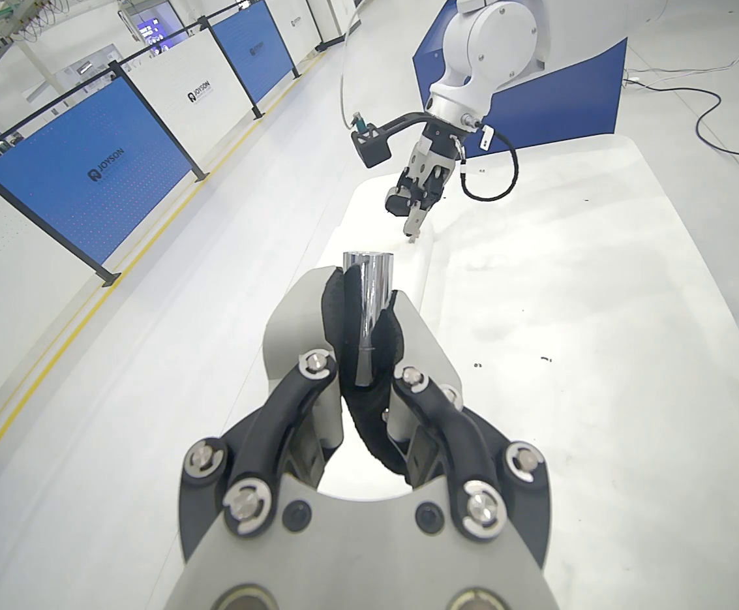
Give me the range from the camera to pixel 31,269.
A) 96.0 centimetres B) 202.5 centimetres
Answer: B
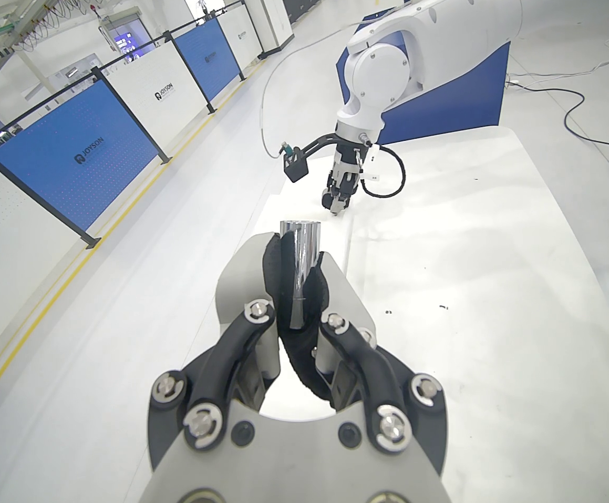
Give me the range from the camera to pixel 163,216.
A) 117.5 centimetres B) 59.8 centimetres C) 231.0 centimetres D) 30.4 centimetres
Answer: C
